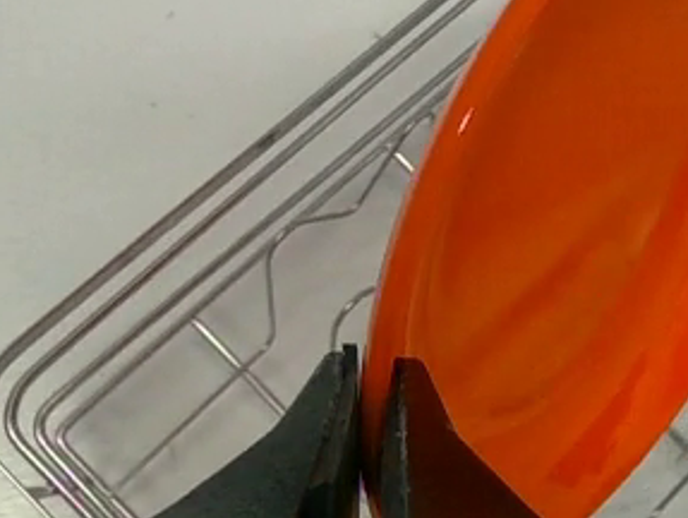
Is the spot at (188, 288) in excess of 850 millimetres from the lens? nope
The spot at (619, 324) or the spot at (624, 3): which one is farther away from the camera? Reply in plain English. The spot at (619, 324) is deeper.
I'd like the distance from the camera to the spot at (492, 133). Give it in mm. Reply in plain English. Roughly 162 millimetres.
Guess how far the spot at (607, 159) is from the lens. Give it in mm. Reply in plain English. Estimated at 191 millimetres.
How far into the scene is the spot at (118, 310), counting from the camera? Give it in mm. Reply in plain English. The depth is 366 millimetres.
